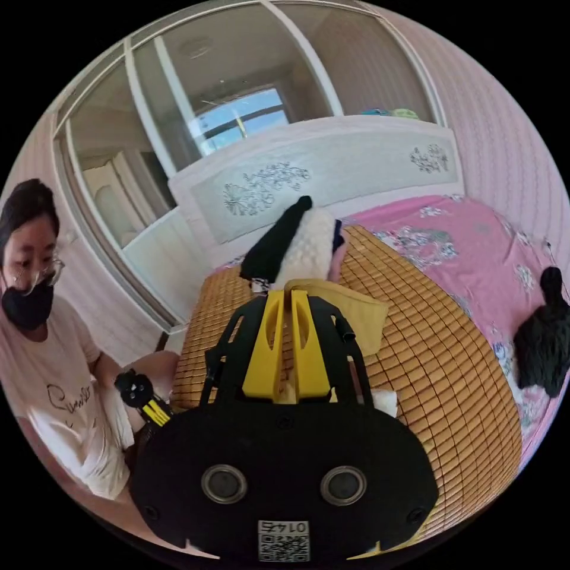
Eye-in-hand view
Input: If I'm looking through this camera, how far away is the surface at (215, 190)?
Output: Somewhere near 69.0 cm.
Input: Report the depth value at the surface at (266, 223).
Output: About 80.0 cm from the camera.
Input: Can you tell how far the surface at (312, 160) is from the camera?
Output: I'd estimate 63.6 cm.
Input: Calculate the distance from the surface at (215, 154) to the surface at (154, 252).
Output: 86.1 cm or so.
Input: Are the camera and the surface at (342, 194) separated by more than 94 cm? (yes/no)
Output: No
Input: Taking 50 cm as the threshold, is the surface at (154, 252) beyond it from the camera? (yes/no)
Output: Yes
Input: Estimate depth: the surface at (215, 154).
Output: The surface at (215, 154) sits about 59.2 cm away.
